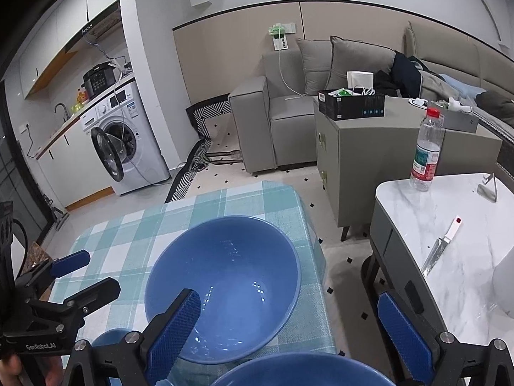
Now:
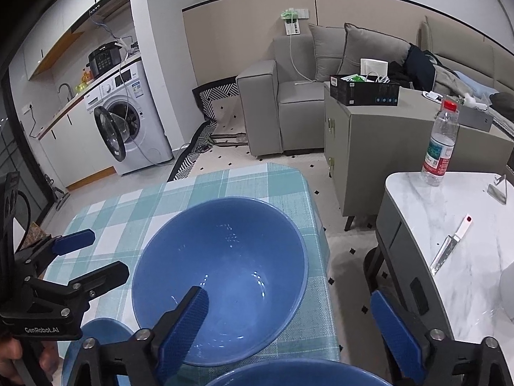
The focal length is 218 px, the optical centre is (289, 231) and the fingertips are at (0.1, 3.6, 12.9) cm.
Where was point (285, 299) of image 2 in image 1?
[281, 303]
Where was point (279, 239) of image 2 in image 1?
[275, 251]
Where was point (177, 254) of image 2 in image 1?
[182, 270]
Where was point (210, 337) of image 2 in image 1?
[217, 342]
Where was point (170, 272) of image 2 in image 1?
[178, 285]
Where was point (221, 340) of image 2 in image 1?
[227, 344]
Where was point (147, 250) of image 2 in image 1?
[156, 267]
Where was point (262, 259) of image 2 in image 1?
[260, 270]
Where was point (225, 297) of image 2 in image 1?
[228, 305]
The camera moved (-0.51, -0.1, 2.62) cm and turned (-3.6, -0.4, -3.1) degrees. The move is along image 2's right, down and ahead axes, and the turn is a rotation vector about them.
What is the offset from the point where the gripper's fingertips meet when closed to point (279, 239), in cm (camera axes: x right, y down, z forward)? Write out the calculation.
Match in image 1: (275, 251)
Lens distortion: small
With the camera's turn undone = (275, 251) rotated by (3.6, 0.4, 3.1) degrees = (276, 237)
Shift in x = 276 - 279 = -3 px, too small to triangulate
Estimated depth ~ 20.6 cm
Right of the camera = (x - centre x) * depth / focal length = (279 - 289) * 20.6 / 218 = -0.9 cm
Down from the camera = (y - centre y) * depth / focal length = (239 - 231) * 20.6 / 218 = 0.8 cm
Offset = (right, down, depth) - fingertips = (-0.9, 0.8, 20.6) - (0.1, 3.6, 12.9) = (-1.0, -2.8, 7.7) cm
Is that point where the fingertips would close? no
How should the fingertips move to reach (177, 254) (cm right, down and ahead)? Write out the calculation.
Match in image 1: (182, 270)
Lens distortion: too large to triangulate
Estimated depth ~ 21.7 cm
Right of the camera ~ -12.4 cm
Down from the camera ~ 2.6 cm
Offset = (right, down, depth) - fingertips = (-12.4, 2.6, 21.7) - (0.1, 3.6, 12.9) = (-12.5, -1.0, 8.8) cm
Is that point where the fingertips would close? no
